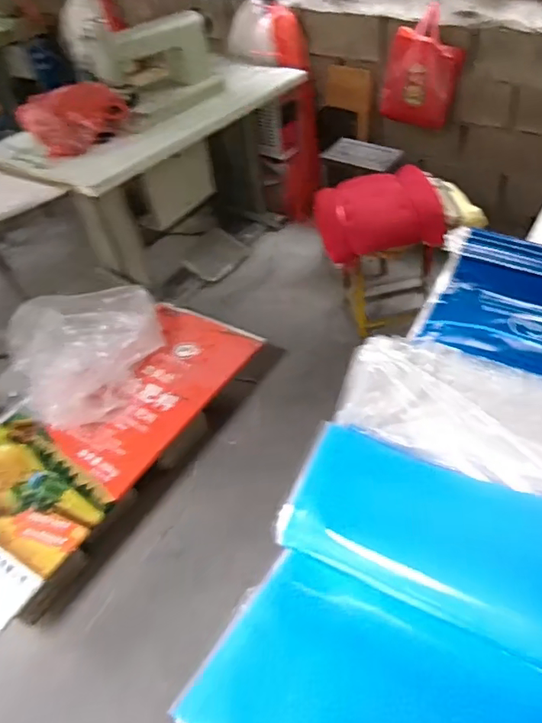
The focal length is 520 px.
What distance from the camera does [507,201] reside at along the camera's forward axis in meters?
2.28

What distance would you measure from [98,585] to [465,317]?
1.28 meters

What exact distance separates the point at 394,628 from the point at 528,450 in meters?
0.30

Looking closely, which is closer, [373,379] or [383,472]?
[383,472]

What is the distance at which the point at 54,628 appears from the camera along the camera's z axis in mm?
1633

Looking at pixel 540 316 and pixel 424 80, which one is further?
pixel 424 80

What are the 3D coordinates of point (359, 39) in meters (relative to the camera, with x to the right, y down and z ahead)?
(0.407, -1.471, 2.126)

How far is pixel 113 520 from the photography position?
170.0 cm

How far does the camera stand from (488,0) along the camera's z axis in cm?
185.7

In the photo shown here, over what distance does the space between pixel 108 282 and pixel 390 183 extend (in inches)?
51.21

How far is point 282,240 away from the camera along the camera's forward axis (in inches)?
100.81

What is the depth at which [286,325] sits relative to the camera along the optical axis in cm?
226.1

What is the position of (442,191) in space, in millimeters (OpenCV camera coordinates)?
(642, -639, 1758)

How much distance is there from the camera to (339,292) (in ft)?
7.66

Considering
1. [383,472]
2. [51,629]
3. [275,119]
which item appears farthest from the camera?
[275,119]

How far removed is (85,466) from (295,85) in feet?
5.80

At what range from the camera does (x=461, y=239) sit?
1112mm

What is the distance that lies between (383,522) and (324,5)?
2.29 m

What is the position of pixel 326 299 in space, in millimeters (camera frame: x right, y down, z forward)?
(276, -301, 2327)

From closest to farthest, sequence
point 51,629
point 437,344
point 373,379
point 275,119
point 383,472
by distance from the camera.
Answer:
1. point 383,472
2. point 373,379
3. point 437,344
4. point 51,629
5. point 275,119

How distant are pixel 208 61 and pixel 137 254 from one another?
2.795ft

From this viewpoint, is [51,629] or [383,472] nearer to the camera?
[383,472]

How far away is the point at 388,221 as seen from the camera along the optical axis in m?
1.63
